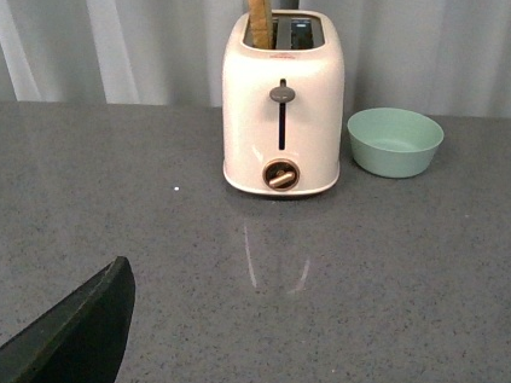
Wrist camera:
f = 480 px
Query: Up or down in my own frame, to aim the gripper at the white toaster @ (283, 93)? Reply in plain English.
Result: For pointing at the white toaster @ (283, 93), the required vertical shift in the end effector's frame is down.
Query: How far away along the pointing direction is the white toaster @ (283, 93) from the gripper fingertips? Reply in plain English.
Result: Ignoring sideways offset, the white toaster @ (283, 93) is ahead of the fingertips along the gripper's pointing direction by 34.8 cm.
